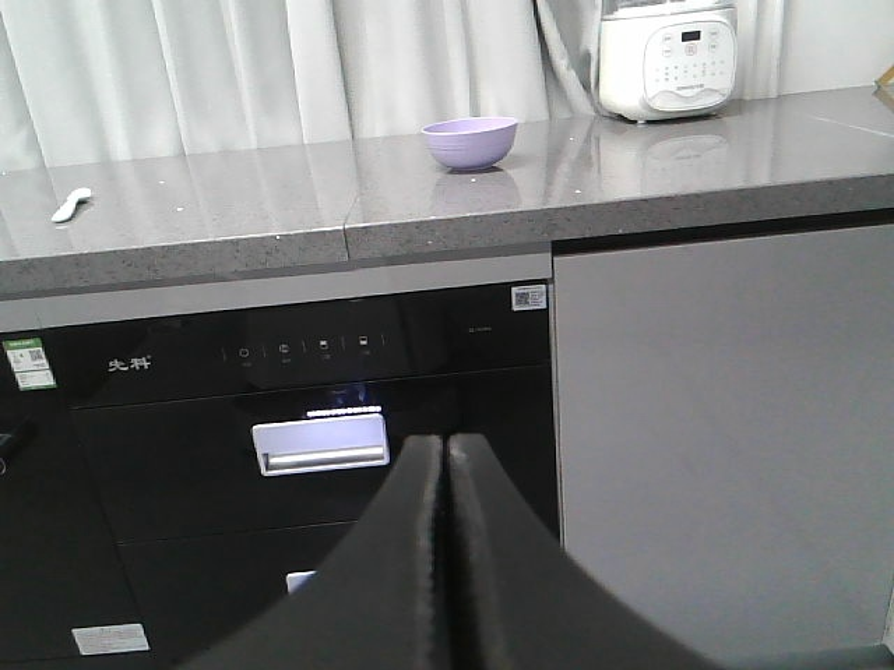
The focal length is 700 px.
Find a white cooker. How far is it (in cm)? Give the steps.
Position in the image: (667, 59)
Endpoints: (597, 62), (736, 62)
Size in pixels = 736 - 597 = 139 px
Physical size ≈ 23.1 cm
Depth = focal length * physical size / size in pixels = 700 * 23.1 / 139 = 116.3 cm
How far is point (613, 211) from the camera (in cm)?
74.7
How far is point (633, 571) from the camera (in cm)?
96.8
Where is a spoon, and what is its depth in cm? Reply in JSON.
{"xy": [70, 205], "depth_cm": 94.9}
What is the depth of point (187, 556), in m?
0.943
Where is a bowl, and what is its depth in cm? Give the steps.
Position in the image: (471, 140)
Endpoints: (426, 144), (513, 144)
Size in pixels = 513 - 426 = 87 px
Physical size ≈ 11.6 cm
Depth = focal length * physical size / size in pixels = 700 * 11.6 / 87 = 93.3 cm
